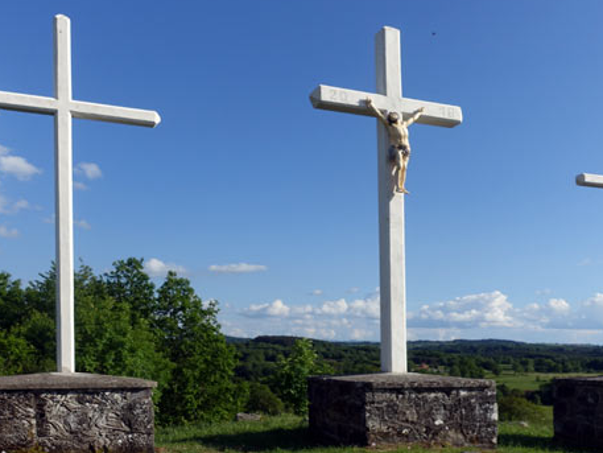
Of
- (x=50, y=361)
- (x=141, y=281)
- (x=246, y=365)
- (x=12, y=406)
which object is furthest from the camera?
(x=246, y=365)

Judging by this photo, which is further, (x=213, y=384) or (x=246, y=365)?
(x=246, y=365)

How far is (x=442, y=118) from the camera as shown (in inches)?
349

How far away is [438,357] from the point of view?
41.1 metres

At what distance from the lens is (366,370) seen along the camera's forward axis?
8891 mm

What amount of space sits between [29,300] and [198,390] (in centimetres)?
931

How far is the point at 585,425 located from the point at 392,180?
4.69 m

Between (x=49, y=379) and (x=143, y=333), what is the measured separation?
19.0 metres

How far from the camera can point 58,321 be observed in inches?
304

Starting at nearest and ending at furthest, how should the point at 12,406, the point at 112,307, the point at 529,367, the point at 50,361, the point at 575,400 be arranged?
the point at 12,406, the point at 575,400, the point at 50,361, the point at 112,307, the point at 529,367

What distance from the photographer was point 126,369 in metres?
22.4

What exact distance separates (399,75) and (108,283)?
2717 centimetres

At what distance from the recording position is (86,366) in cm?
2106

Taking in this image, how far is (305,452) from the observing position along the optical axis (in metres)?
7.26

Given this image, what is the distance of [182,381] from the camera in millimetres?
28488

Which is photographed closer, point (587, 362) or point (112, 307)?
point (112, 307)

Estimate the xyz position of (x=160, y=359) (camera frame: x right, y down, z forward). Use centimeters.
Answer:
(-565, 534, 2607)

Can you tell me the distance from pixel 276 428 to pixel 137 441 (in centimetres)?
298

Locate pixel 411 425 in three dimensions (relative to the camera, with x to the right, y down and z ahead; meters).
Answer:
(1.25, 2.28, 7.35)

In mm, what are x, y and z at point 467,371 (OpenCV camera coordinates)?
(8808, 7674, 33899)

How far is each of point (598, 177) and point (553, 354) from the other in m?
64.4

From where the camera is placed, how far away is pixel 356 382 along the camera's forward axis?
7.33 m

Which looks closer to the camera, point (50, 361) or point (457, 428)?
point (457, 428)
